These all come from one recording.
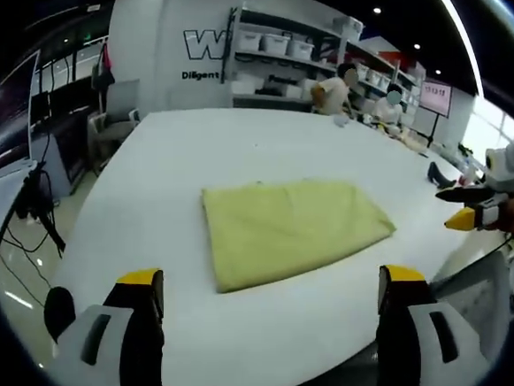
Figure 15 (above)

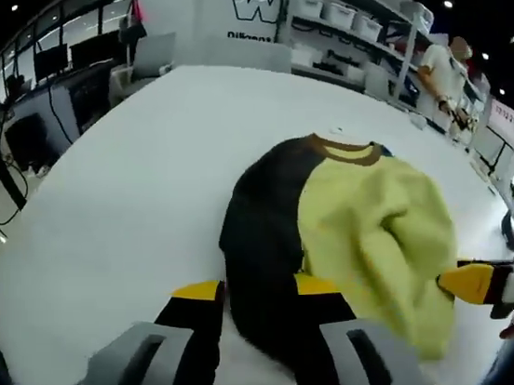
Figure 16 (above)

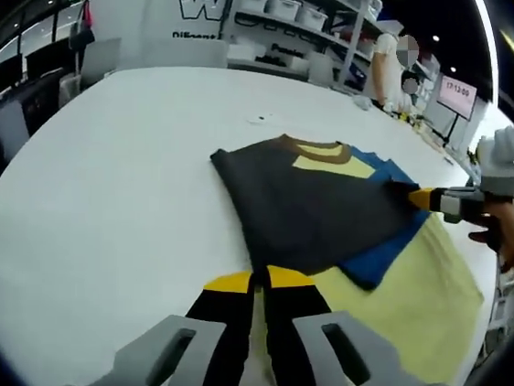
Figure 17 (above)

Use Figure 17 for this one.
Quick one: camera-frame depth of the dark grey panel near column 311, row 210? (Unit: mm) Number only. 184
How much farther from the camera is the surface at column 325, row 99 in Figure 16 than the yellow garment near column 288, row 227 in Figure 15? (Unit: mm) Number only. 216
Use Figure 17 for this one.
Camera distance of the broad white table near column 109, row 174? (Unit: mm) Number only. 168
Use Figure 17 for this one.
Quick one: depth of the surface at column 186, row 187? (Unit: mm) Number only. 182
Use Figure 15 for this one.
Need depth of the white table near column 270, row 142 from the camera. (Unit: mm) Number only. 637
